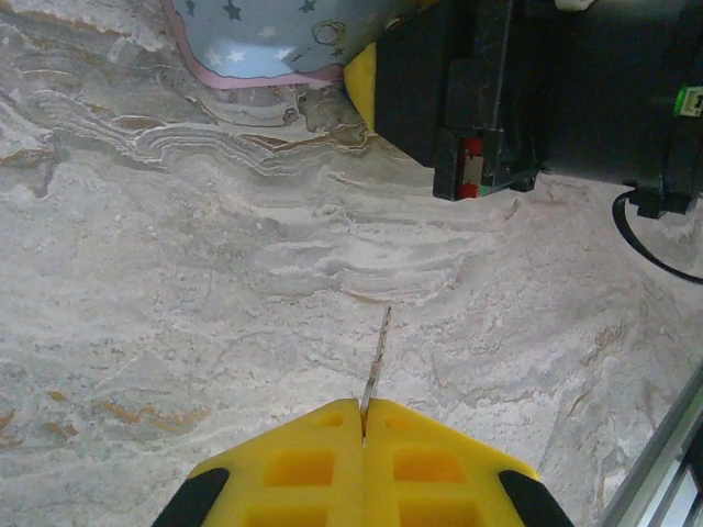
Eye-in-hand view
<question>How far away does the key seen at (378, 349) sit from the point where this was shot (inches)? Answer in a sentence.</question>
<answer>The camera is separated from the key seen at (378, 349) by 7.6 in.</answer>
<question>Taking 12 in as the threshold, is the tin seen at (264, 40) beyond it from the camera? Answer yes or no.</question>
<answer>no</answer>
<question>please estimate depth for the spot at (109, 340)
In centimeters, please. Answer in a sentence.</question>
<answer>Along the camera's viewing axis, the spot at (109, 340) is 13.7 cm out.</answer>
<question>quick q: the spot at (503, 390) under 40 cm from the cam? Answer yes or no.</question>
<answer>yes</answer>
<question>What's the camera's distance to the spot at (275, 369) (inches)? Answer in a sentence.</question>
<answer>The distance from the camera to the spot at (275, 369) is 6.5 in.</answer>
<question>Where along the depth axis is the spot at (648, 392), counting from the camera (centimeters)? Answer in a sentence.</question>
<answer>Looking through the camera, the spot at (648, 392) is about 33.3 cm away.</answer>
